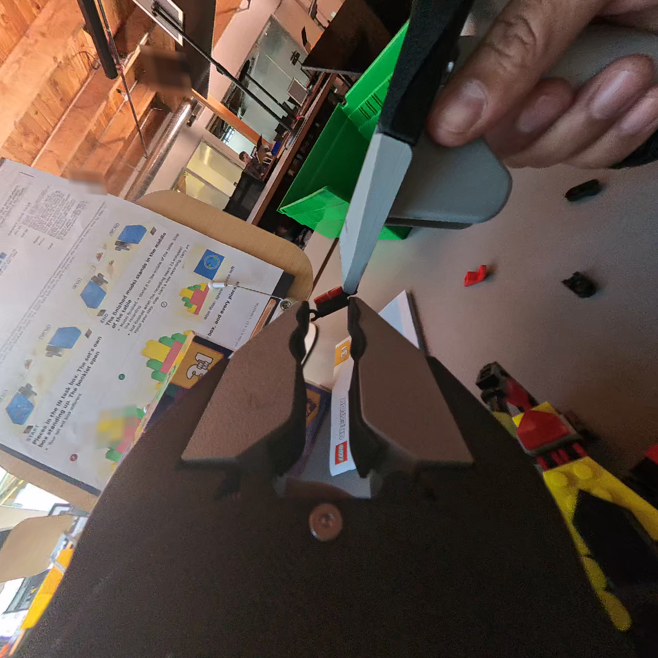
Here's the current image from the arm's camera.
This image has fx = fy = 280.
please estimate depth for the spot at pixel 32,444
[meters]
0.28 m
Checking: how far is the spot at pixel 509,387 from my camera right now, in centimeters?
11 cm
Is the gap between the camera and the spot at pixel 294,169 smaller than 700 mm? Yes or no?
no
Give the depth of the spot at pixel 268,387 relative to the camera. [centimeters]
8 cm
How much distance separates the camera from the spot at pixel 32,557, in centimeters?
140 cm
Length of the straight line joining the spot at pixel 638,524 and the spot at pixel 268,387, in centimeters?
12 cm
